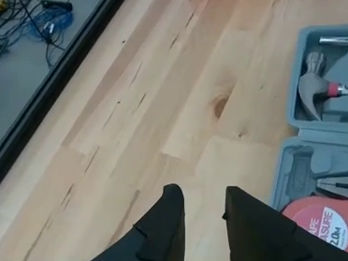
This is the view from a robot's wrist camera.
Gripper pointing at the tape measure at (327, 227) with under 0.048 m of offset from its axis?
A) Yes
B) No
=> B
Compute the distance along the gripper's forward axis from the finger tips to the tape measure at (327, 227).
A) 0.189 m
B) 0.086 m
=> B
